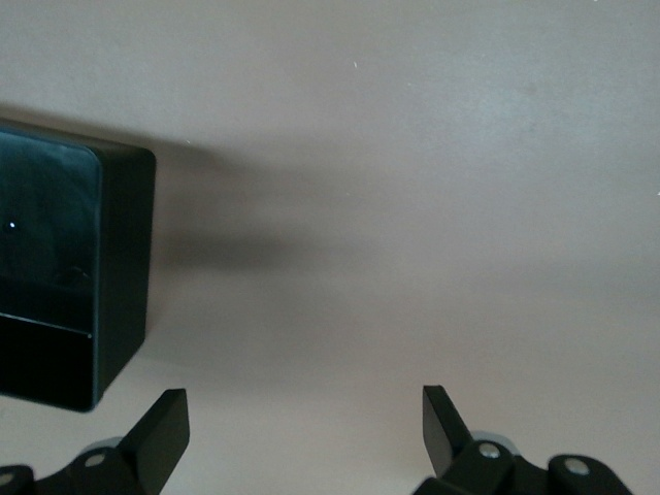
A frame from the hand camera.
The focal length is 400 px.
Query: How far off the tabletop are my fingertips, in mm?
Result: About 242 mm
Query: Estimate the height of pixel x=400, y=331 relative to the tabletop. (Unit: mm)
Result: About 0 mm
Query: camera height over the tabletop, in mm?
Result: About 380 mm
